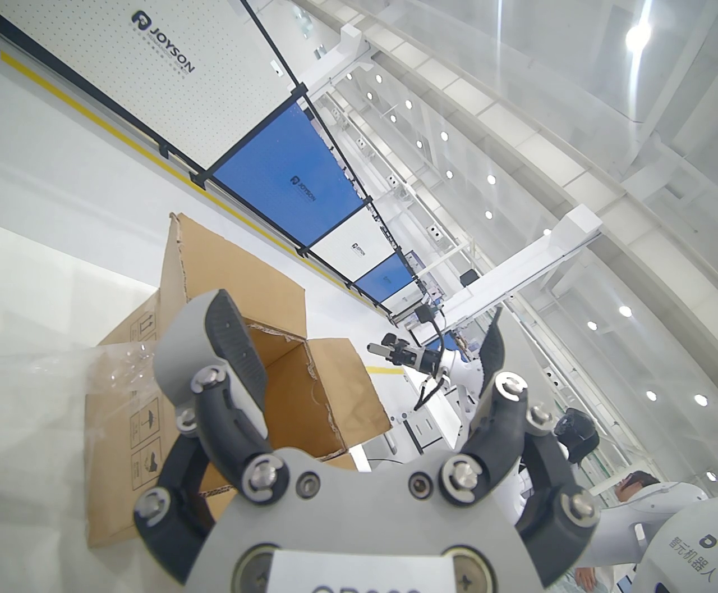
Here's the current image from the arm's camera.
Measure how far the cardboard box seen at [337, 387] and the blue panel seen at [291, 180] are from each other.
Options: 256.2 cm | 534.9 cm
256.2 cm

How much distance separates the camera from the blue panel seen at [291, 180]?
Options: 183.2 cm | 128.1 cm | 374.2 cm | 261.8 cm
261.8 cm

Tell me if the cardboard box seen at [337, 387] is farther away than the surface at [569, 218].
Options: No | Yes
No

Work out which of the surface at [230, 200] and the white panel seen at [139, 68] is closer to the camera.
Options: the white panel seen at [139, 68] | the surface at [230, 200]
the white panel seen at [139, 68]

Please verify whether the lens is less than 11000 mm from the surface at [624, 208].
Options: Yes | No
Yes

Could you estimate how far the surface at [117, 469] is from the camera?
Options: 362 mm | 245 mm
245 mm

